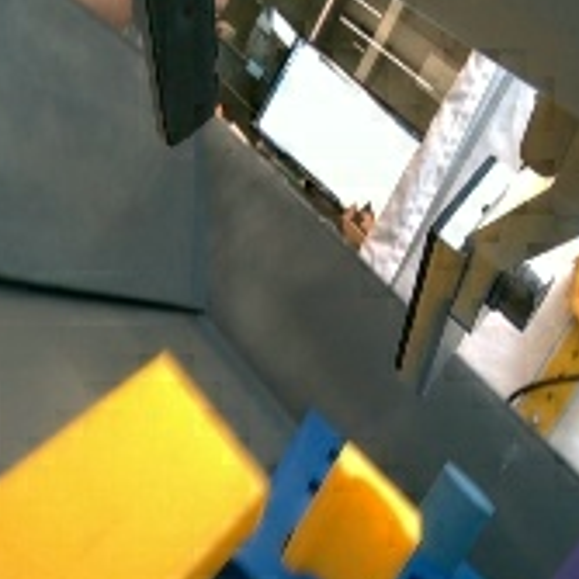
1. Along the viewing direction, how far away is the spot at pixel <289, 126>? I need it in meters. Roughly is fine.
2.68
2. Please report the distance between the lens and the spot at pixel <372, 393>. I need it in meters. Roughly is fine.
0.56
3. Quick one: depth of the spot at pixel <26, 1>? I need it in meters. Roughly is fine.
0.44
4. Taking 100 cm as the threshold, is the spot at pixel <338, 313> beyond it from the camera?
Nope
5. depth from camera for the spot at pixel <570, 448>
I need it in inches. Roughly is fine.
23
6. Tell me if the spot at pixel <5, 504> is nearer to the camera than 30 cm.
Yep
